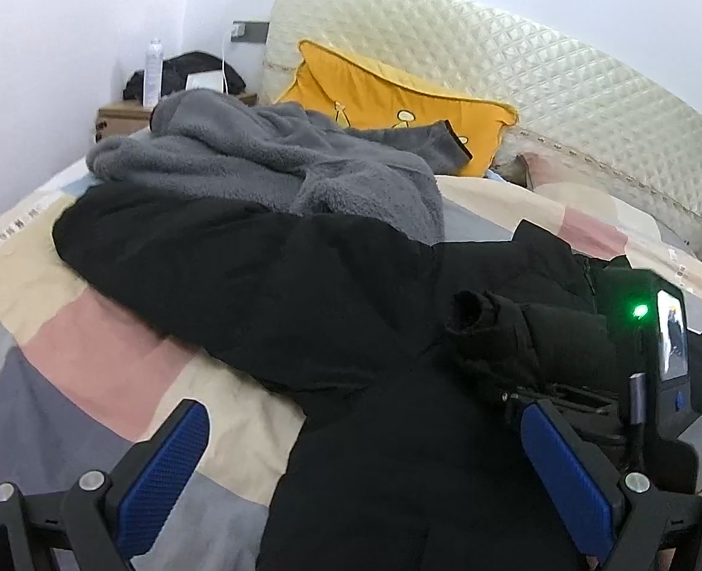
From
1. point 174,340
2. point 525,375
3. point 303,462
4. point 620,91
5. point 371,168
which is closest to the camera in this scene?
point 303,462

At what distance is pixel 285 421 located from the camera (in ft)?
0.84

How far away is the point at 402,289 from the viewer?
351 mm

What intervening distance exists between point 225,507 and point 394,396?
14.4cm

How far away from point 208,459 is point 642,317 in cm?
26.6

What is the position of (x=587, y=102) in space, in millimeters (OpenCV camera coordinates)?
(698, -554, 833)

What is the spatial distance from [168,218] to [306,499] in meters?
0.30

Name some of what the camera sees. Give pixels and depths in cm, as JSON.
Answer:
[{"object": "bottle", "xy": [153, 69], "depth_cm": 85.0}, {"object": "cream quilted headboard", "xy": [549, 79], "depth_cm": 84.2}, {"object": "black puffer jacket", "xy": [260, 284], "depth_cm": 31.0}, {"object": "grey fleece garment", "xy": [272, 164], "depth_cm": 51.4}, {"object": "nightstand", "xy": [122, 117], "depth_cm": 90.4}, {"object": "yellow pillow", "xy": [398, 103], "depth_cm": 88.4}]

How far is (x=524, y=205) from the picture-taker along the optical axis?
632mm

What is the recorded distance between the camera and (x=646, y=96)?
748mm

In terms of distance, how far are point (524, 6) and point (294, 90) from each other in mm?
762

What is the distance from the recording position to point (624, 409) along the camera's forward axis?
0.13m

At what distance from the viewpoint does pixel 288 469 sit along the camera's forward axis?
0.22 metres

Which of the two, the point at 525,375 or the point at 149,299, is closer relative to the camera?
the point at 525,375

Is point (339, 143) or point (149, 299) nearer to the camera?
point (149, 299)

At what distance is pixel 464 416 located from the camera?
0.25 metres

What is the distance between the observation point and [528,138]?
94.4cm

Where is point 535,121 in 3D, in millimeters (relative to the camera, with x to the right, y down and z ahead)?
(540, -488, 916)
